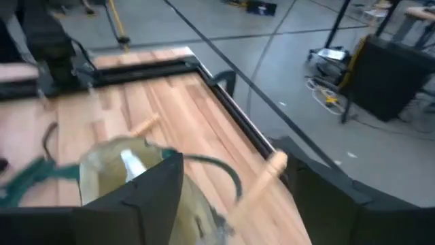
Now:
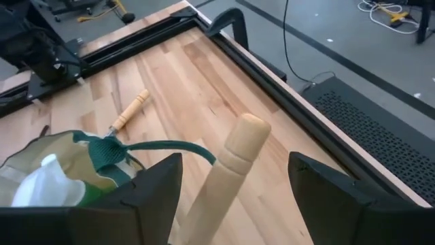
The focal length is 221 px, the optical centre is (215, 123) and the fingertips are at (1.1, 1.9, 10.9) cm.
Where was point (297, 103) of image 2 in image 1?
[271, 150]
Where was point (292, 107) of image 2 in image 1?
[267, 153]
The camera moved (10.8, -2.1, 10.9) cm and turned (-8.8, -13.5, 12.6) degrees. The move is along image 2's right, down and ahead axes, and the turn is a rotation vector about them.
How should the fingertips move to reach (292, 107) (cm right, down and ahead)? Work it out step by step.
In image 1: (267, 153)
Lens distortion: small
Corrected for the turn = (267, 153) rotated by (8.8, 13.5, -12.6) degrees = (328, 101)
Disparity in x = 328 - 292 = 36 px
Pixels from centre = 328 - 215 = 113 px
Depth = (focal length · move right - pixels from centre · move ahead) / disparity = (221 · 10.8 - 113 · 10.9) / 36 = (2386.8 - 1231.7) / 36 = 1155.1 / 36 = 32.1 cm
Right of the camera = (x - centre x) · depth / focal length = (292 - 215) · 32.1 / 221 = 11.2 cm
Down from the camera = (y - centre y) · depth / focal length = (107 - 123) · 32.1 / 221 = -2.3 cm
Offset = (right, down, depth) - fingertips = (11.2, -2.3, 32.1) - (1.1, 1.9, 10.9) = (10.1, -4.2, 21.2) cm
Between the fingers? no
